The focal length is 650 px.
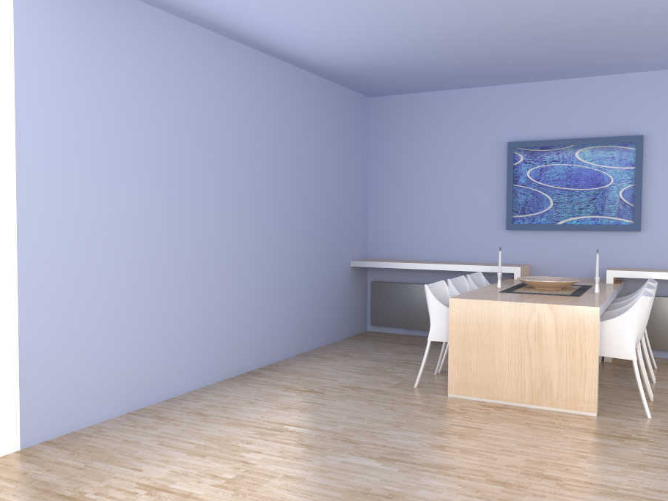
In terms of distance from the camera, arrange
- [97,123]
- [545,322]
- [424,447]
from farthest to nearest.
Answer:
[545,322] > [97,123] > [424,447]

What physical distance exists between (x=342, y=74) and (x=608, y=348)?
3531 mm

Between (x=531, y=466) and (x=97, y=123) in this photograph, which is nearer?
(x=531, y=466)

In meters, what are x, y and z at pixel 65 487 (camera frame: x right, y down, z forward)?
(-1.26, 1.12, 3.04)

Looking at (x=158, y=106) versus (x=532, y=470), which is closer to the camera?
(x=532, y=470)

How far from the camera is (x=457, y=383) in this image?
15.4ft

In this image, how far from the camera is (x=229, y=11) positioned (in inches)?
175

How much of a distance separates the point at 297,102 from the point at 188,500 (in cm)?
402

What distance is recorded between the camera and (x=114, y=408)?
4.13m

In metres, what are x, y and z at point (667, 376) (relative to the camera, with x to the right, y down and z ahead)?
(2.75, 1.04, 5.40)

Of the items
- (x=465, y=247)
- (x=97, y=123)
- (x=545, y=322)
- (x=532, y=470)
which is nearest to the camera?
(x=532, y=470)

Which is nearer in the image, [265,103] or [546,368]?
[546,368]

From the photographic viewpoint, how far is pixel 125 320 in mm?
4194

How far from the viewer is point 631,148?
6176 mm

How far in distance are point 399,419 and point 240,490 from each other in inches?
55.8

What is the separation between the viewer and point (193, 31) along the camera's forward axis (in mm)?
4720

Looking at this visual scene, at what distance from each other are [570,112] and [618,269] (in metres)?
1.62

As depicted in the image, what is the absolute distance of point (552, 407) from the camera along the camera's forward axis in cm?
439

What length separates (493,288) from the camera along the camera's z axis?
5.37 metres

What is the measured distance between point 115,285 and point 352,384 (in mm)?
1976

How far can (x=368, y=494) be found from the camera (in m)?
3.00

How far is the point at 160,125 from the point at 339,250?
288cm

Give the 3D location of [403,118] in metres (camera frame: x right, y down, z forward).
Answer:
(0.78, -1.48, 7.29)
